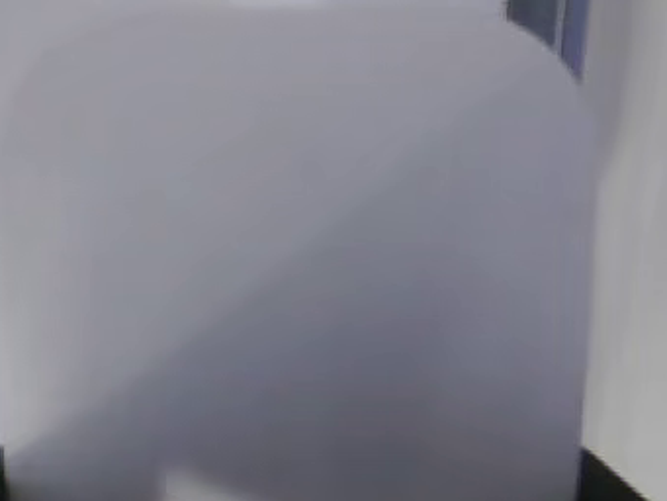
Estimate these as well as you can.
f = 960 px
**I'd like to know which is nearer the camera: the spot at (x=626, y=468) or the spot located at (x=292, y=259).**
spot located at (x=292, y=259)

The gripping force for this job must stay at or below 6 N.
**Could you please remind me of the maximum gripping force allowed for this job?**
6 N at most.

**How far is the spot at (x=227, y=488) from me, looking through this camera? I need it in centimeters. A rough figure will do. Leave out the unit.**
10

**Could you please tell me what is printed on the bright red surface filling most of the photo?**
The surface is actually grey, with no visible print.

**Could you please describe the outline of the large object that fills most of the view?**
It looks roughly square, with rounded upper corners.

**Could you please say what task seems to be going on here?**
The gripper seems to be holding or closing in on something right in front of the camera, though the exact task isn't clear.

